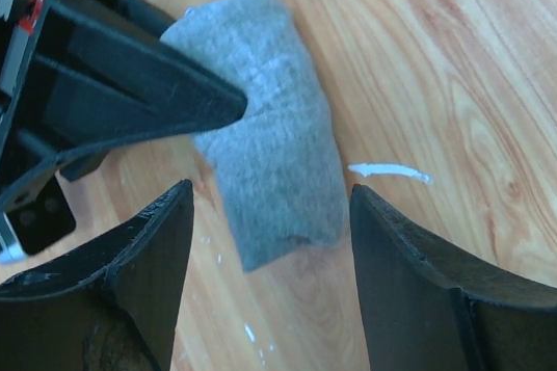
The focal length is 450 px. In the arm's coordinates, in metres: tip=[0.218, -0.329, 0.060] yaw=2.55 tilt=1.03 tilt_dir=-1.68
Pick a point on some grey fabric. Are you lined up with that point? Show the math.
Grey fabric: at (270, 154)
Going straight down, the gripper lands at: (302, 188)
Gap right in the picture ≈ -0.010 m
Gap up in the picture ≈ 0.013 m
Picture right, in the arm's axes = (cos(yaw), sin(yaw)) = (cos(2.55), sin(2.55)) = (-0.830, 0.558)
Picture up, in the arm's axes = (-sin(yaw), cos(yaw)) = (-0.558, -0.830)
Move = gap right × picture right + gap up × picture up = -0.010 × (-0.830, 0.558) + 0.013 × (-0.558, -0.830) = (0.001, -0.016) m
Target = tip + move = (0.218, -0.329) + (0.001, -0.016) = (0.219, -0.345) m
Distance to move = √(0.001² + (-0.016)²) = 0.016 m
Lined up (within 0.02 m)? 0.016 < 0.02, so yes
